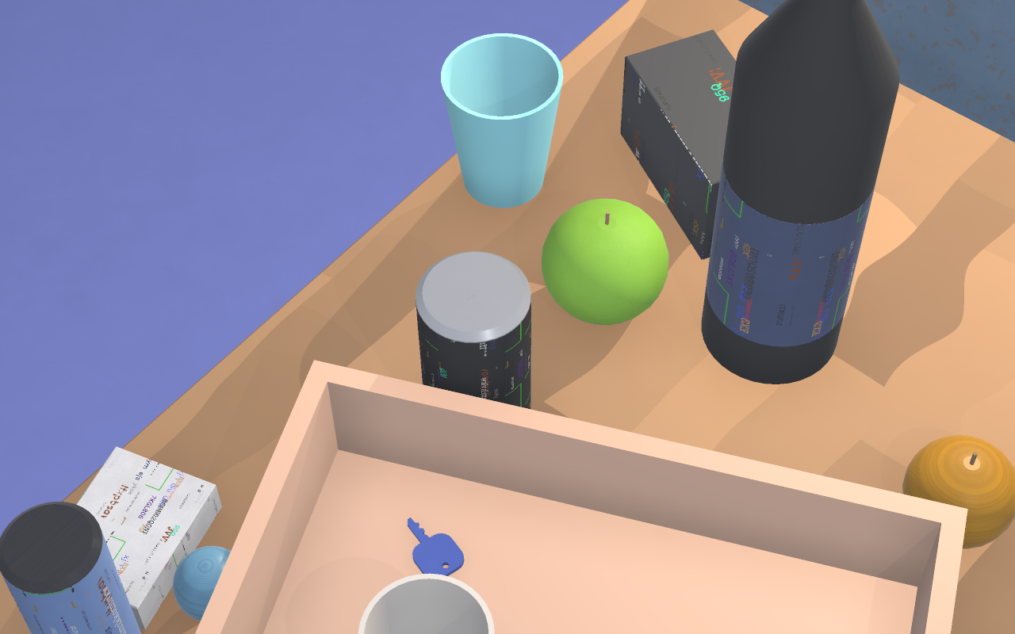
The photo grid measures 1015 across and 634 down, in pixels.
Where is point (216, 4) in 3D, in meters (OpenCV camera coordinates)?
(-0.457, -0.491, 2.685)

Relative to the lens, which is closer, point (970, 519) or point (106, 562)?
point (106, 562)

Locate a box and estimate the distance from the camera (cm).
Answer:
[149, 523], 99.3 cm

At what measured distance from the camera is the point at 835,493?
94.5 centimetres

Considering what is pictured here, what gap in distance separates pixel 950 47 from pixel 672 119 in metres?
0.25

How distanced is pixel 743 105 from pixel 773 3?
0.44m

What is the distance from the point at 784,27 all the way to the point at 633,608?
1.112 feet

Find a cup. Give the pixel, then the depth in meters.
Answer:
[502, 89], 1.166 meters

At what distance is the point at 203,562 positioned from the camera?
37.75 inches

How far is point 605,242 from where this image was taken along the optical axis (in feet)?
3.47

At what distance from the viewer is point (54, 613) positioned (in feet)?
2.85

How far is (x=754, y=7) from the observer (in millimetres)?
1349

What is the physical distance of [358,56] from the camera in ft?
8.57

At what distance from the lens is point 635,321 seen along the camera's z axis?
43.84 inches

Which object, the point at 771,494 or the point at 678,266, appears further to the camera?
the point at 678,266

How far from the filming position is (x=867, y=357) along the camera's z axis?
43.08 inches

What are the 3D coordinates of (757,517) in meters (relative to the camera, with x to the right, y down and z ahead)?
(0.143, 0.115, 0.979)

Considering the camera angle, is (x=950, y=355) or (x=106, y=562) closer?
(x=106, y=562)

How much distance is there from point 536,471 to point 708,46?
0.34 meters
